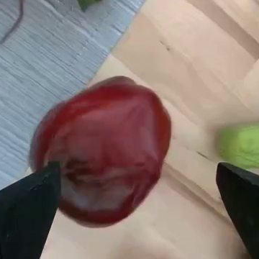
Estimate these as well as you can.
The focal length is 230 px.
The point at [75, 48] has a depth from the camera of 0.18 m.
The point at [35, 244] has a depth from the camera of 0.08 m.
The point at [35, 62] has a depth from the camera of 0.18 m.
The point at [14, 16] has a depth from the camera of 0.17 m.
